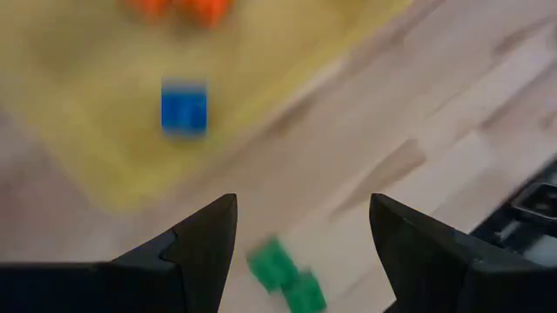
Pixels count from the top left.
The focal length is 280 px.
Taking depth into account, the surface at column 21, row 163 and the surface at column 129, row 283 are 232 mm apart.
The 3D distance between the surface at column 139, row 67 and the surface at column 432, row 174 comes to 292 mm.
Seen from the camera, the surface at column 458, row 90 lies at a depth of 289 mm.
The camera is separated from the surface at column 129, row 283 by 42 mm.
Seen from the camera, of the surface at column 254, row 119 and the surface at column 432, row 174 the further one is the surface at column 432, row 174.
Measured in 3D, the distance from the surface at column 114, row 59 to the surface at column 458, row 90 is 319 mm.
